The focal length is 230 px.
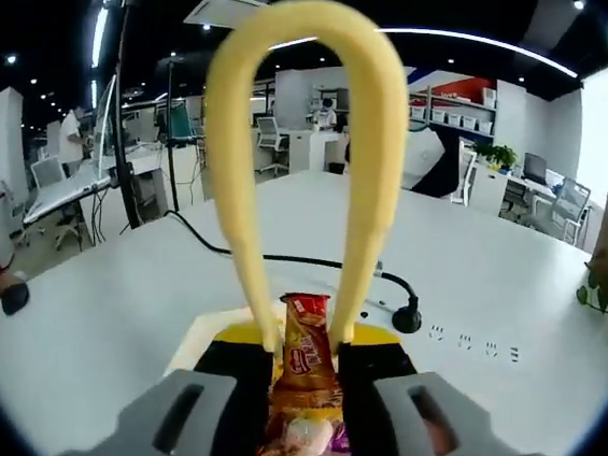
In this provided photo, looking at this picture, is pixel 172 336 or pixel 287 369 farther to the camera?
pixel 172 336

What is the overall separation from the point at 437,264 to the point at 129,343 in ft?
1.530

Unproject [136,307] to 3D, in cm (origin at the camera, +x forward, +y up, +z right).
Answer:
(22.7, -10.8, -22.3)

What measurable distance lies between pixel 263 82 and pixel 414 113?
13.171 feet

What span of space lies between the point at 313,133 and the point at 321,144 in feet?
0.867

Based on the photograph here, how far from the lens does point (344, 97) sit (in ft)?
10.086

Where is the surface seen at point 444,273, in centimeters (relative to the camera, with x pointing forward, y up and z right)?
(31.5, -7.7, 23.0)

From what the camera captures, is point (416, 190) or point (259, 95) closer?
point (416, 190)

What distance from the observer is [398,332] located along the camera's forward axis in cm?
22.2

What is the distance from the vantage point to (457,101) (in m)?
3.025

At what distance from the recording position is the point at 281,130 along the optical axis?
326.3 centimetres

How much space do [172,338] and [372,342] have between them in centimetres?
22.3

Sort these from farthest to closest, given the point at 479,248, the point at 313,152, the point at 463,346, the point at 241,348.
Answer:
the point at 313,152 → the point at 479,248 → the point at 463,346 → the point at 241,348

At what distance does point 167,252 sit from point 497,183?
2.539 meters

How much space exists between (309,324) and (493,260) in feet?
1.451

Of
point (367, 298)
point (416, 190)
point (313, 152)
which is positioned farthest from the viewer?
point (313, 152)

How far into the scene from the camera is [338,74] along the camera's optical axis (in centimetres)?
431.0

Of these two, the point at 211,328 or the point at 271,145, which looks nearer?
the point at 211,328

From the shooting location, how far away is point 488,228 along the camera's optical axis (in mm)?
472

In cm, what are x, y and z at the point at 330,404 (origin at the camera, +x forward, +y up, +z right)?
(8.0, -8.1, 1.2)

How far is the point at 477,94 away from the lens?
108.20 inches

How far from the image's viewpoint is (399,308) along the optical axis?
9.43 inches

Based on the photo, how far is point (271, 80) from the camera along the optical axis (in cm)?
506.0
